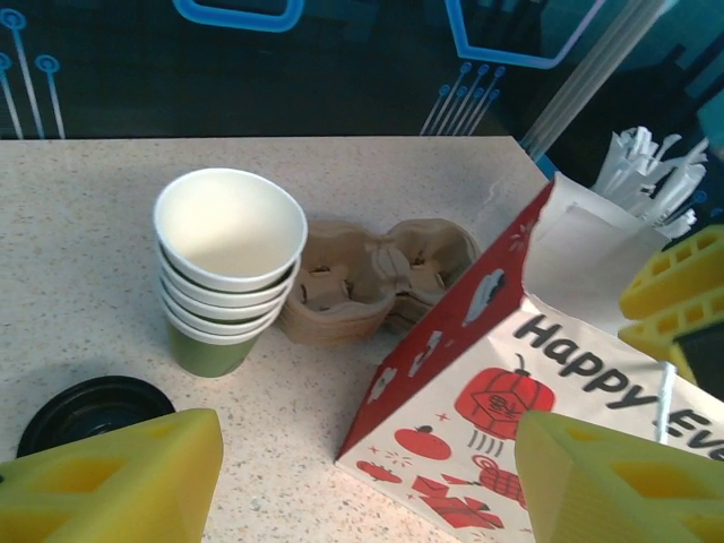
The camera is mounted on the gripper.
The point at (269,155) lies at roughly 57.4 cm from the camera.
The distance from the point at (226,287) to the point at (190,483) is 17.6 cm.
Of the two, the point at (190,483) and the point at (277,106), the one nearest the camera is the point at (190,483).
